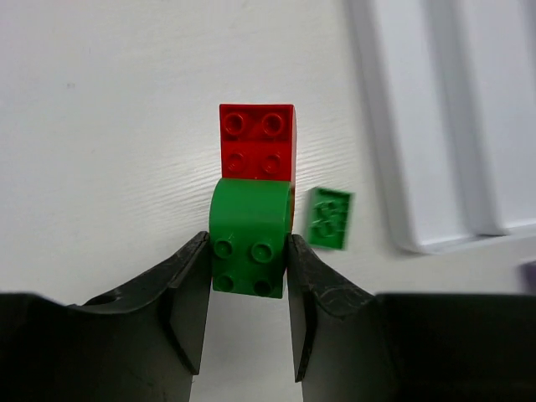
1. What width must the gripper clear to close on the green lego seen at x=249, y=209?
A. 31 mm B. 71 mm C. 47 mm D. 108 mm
A
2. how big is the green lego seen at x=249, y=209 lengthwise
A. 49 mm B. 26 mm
A
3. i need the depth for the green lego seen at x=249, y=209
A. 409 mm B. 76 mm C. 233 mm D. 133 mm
D
